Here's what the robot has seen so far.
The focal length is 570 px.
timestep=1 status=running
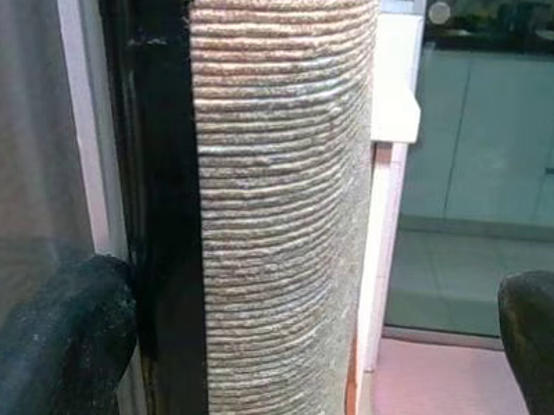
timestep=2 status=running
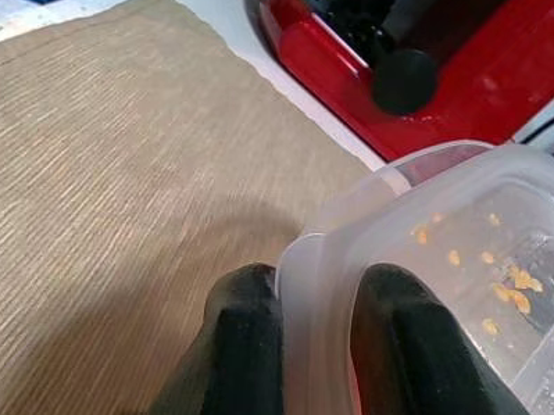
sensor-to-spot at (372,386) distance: 7.7 cm.
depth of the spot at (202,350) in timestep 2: 7.2 cm.
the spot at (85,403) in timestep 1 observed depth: 7.4 cm.
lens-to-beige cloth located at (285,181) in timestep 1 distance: 8.5 cm.
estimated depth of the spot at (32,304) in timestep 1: 7.5 cm.
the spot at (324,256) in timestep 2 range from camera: 11.4 cm.
